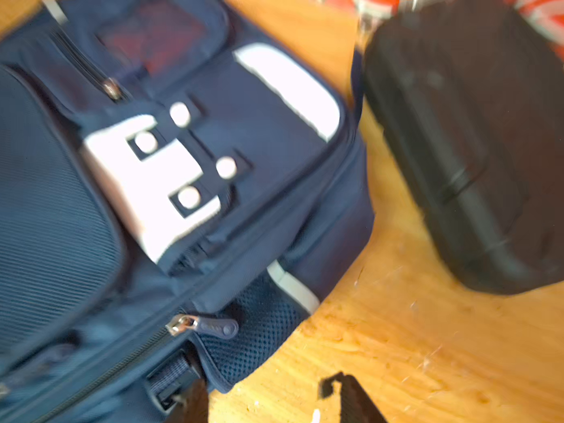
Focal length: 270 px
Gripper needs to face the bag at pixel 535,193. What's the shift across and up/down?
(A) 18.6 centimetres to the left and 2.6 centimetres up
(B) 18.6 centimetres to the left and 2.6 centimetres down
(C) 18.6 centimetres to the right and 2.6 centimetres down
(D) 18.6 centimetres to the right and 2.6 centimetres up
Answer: (D)
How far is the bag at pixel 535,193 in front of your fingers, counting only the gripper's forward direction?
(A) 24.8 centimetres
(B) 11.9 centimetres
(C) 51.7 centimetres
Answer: (B)
